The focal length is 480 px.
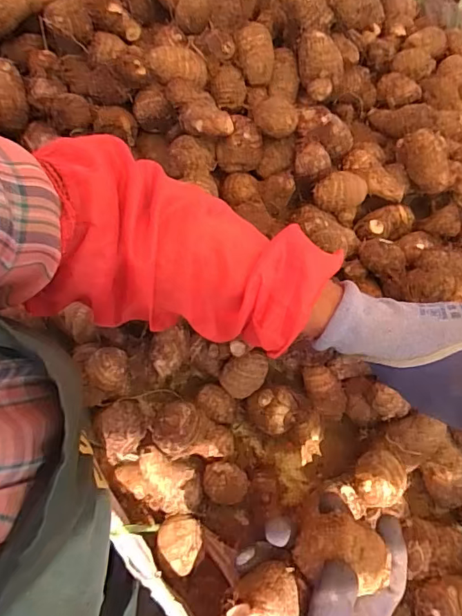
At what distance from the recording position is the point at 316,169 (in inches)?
20.22

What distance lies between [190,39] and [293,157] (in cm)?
19.2

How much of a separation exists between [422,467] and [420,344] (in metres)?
0.214

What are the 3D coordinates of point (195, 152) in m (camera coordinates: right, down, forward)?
(-0.038, -0.170, 0.511)

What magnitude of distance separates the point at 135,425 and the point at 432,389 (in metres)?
0.283

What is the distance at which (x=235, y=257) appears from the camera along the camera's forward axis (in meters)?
0.330

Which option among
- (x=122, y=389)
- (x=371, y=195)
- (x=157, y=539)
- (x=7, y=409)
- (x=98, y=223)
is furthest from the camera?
(x=371, y=195)

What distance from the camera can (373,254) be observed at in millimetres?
494

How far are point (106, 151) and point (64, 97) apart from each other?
0.232 m

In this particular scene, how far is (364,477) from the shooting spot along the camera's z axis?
428mm

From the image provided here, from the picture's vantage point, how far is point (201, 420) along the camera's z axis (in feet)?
1.552

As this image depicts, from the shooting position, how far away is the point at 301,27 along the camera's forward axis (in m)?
0.540

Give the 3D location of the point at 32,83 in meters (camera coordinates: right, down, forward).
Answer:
(-0.216, -0.248, 0.520)

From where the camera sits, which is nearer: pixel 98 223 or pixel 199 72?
pixel 98 223

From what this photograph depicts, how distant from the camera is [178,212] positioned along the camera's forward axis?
0.328m

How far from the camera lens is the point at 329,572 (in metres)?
0.300

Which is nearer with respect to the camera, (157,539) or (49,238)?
(49,238)

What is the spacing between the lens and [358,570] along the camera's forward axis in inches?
11.88

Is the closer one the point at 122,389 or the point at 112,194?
the point at 112,194

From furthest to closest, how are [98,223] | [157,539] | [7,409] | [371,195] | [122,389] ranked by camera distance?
[371,195] → [122,389] → [157,539] → [98,223] → [7,409]

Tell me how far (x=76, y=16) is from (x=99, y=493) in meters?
0.481

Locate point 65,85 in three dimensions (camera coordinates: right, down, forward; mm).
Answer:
(-184, -250, 531)

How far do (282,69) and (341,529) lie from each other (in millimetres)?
515
